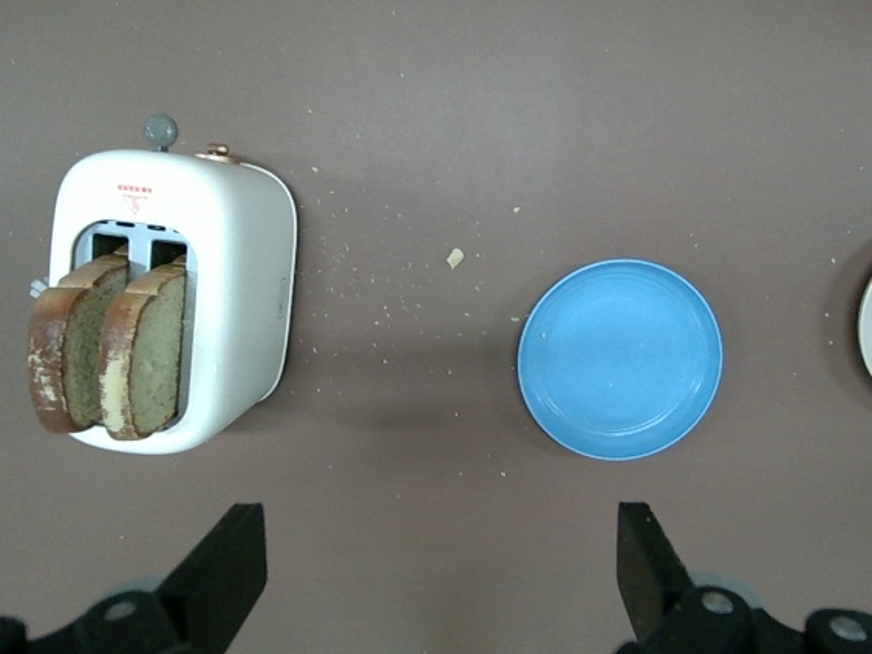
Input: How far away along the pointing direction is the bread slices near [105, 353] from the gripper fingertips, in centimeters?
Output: 19.0 cm
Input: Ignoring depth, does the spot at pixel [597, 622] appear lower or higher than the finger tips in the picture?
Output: lower
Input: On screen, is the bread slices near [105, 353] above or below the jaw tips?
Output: above
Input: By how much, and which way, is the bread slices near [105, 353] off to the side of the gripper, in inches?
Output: 8.4 in to the left
